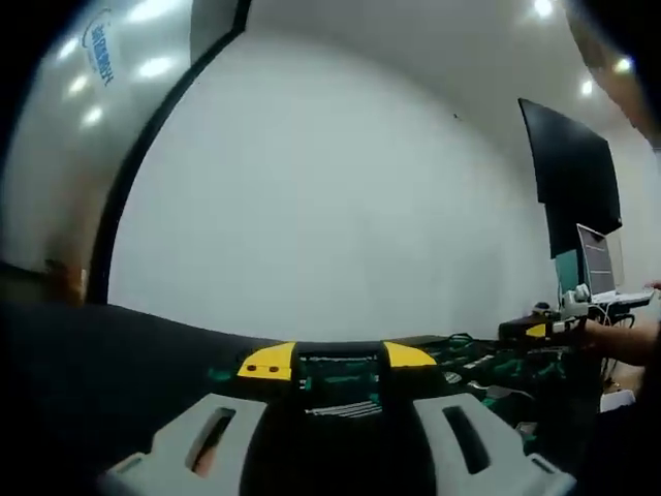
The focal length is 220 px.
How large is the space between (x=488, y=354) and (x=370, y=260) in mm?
509

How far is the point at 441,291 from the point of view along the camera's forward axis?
87.7 centimetres

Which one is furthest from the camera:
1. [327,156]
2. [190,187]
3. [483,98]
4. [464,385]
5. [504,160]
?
[504,160]

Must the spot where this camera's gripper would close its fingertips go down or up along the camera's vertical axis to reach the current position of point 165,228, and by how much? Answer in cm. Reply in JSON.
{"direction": "up", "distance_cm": 10.7}

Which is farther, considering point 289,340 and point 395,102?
point 395,102

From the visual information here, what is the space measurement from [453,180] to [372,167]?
57.9 centimetres

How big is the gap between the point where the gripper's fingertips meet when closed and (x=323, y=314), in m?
0.560

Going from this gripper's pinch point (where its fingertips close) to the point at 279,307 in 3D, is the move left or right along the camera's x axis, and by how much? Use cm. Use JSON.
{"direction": "left", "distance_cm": 16.1}

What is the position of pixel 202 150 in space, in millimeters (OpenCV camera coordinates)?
(-447, -330, 589)

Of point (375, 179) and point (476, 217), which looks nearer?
point (375, 179)

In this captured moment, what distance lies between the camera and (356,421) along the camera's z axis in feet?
0.431

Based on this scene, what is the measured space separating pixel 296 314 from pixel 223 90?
92.6 cm

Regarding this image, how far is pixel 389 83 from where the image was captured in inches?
41.74

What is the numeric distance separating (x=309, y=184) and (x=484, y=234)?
1.095 metres

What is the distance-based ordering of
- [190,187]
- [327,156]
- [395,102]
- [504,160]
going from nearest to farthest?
[190,187] < [327,156] < [395,102] < [504,160]

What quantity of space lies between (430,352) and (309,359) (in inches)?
9.49

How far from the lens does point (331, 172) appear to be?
2.504ft

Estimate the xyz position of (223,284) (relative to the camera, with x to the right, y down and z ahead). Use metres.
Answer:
(-0.317, 0.104, 0.560)

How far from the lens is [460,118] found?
1337 mm

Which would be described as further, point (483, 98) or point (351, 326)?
point (483, 98)

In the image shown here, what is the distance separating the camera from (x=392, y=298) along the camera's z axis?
77.0 cm

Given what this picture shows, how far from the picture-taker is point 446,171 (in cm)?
106.2

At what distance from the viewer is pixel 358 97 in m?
0.917

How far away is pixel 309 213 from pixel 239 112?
49.8 centimetres

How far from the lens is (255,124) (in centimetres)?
68.0

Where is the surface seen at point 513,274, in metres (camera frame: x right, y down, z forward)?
(1.369, 0.202, 1.252)

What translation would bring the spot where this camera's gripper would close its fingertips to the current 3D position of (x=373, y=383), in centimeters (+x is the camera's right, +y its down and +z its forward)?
(4.8, 11.0, 9.5)
